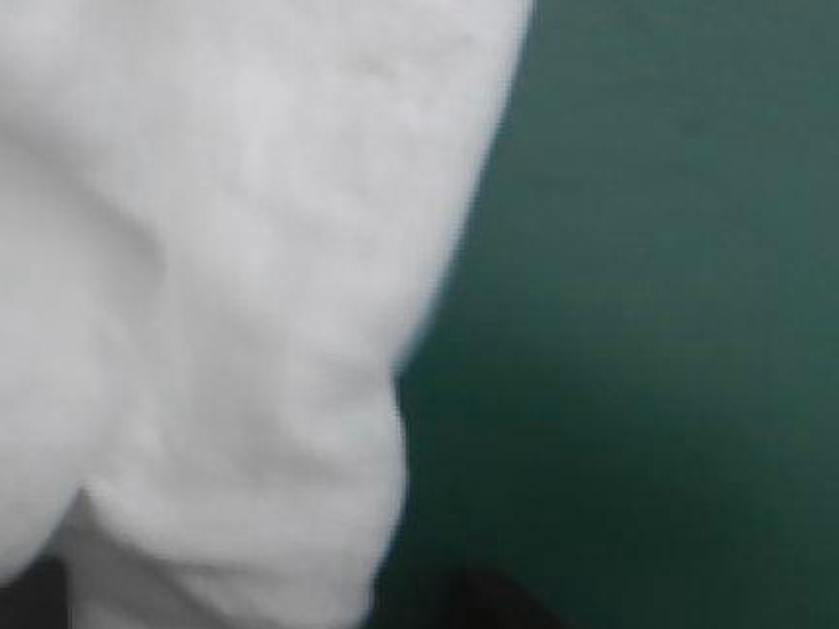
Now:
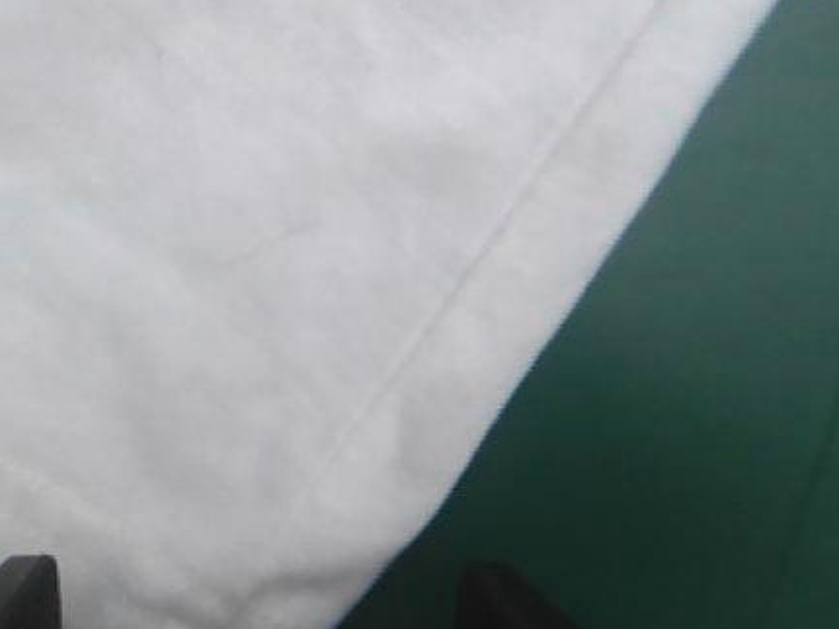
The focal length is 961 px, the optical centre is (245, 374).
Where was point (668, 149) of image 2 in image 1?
out of view
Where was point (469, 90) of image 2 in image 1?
out of view
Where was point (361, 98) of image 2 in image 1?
out of view
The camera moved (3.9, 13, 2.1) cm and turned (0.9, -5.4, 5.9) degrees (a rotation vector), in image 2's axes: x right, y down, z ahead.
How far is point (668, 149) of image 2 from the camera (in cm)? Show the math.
In image 1: out of view, so can't triangulate
Depth ≈ 11.2 cm
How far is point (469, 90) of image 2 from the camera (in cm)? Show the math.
In image 1: out of view, so can't triangulate
Depth ≈ 11.4 cm
